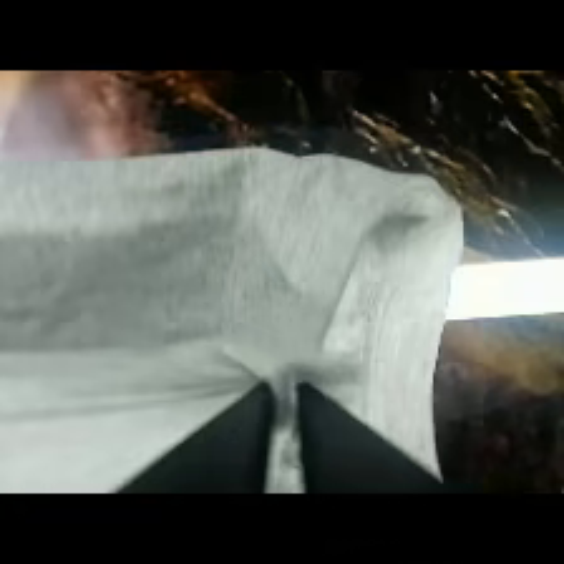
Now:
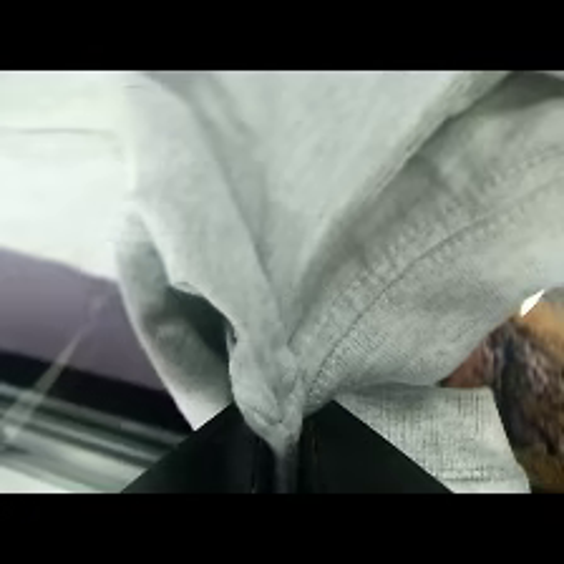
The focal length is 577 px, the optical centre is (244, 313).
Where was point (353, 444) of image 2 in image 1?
on the gripper
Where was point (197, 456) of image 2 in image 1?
on the gripper
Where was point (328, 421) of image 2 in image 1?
on the gripper
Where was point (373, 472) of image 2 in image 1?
on the gripper
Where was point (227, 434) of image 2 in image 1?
on the gripper
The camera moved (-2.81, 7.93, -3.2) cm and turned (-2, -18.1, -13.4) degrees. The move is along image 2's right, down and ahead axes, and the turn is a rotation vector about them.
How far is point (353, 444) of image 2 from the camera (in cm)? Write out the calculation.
Match in image 1: it moves with the camera, so can't triangulate
Depth by eye ≈ 12.1 cm
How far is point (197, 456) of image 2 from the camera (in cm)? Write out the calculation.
Match in image 1: it moves with the camera, so can't triangulate
Depth by eye ≈ 11.3 cm
